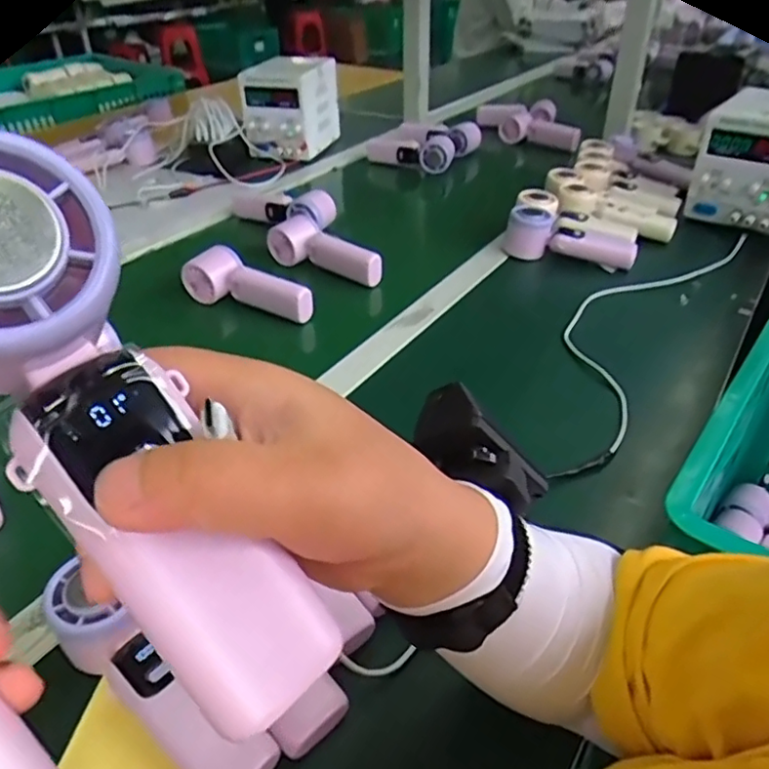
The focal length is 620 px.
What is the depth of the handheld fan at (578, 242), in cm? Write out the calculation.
Opposite edges: (505, 230), (636, 253)
Actual size ≈ 18.2 cm
Apparent size = √((636 - 505)² + (253 - 230)²) = 133 px
Distance = focal length × actual size / apparent size = 620 × 18.2 / 133 = 84.8 cm
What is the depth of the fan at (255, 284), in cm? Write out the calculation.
Opposite edges: (181, 269), (312, 296)
Actual size ≈ 15.8 cm
Apparent size = √((312 - 181)² + (296 - 269)²) = 134 px
Distance = focal length × actual size / apparent size = 620 × 15.8 / 134 = 73.1 cm
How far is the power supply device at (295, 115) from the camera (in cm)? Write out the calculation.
Opposite edges: (289, 56), (289, 159)
Actual size ≈ 20.8 cm
Apparent size = 159 - 56 = 103 px
Distance = focal length × actual size / apparent size = 620 × 20.8 / 103 = 125.2 cm
